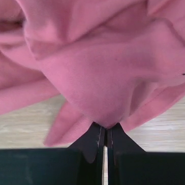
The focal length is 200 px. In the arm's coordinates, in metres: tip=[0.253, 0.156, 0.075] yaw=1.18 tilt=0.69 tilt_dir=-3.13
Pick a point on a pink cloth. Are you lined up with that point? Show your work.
Pink cloth: at (110, 73)
Spot straight below the gripper: (126, 100)
Offset right in the picture ≈ 0.002 m
Offset up in the picture ≈ 0.037 m
Picture right, in the arm's axes = (cos(yaw), sin(yaw)) = (cos(1.18), sin(1.18)) = (0.381, 0.925)
Picture up, in the arm's axes = (-sin(yaw), cos(yaw)) = (-0.925, 0.381)
Move = offset right * picture right + offset up * picture up = 0.002 * (0.381, 0.925) + 0.037 * (-0.925, 0.381) = (-0.033, 0.016) m
Target = tip + move = (0.253, 0.156) + (-0.033, 0.016) = (0.220, 0.172) m
Distance to move = sqrt((-0.033)^2 + 0.016^2) = 0.037 m
Lined up (within 0.02 m)? 0.037 >= 0.02, so no
